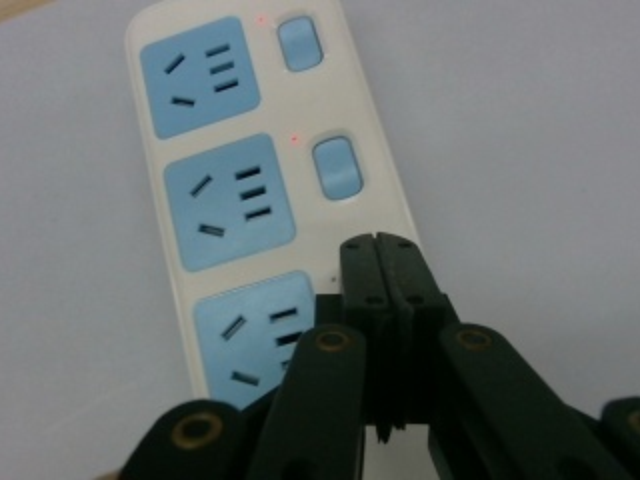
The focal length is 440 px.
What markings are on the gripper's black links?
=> The black links have brass-colored rings on them.
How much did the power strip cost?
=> I can't tell the power strip's price from the photo.
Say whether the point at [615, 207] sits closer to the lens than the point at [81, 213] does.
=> Yes
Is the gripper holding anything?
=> No, the gripper's jaws are closed with nothing visible between them.
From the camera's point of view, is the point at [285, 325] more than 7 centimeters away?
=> Yes
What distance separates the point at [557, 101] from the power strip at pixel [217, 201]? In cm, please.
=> 11.7 centimeters or so.
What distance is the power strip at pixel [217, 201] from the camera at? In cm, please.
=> Depth: 12.6 centimeters.
